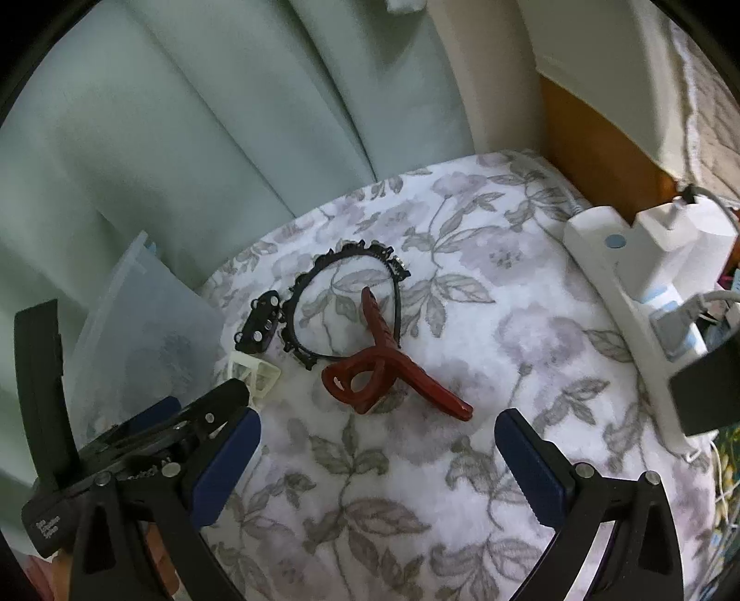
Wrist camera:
pixel of the headband: column 342, row 305
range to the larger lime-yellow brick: not in view
lens-to-container distance: 8.9 inches
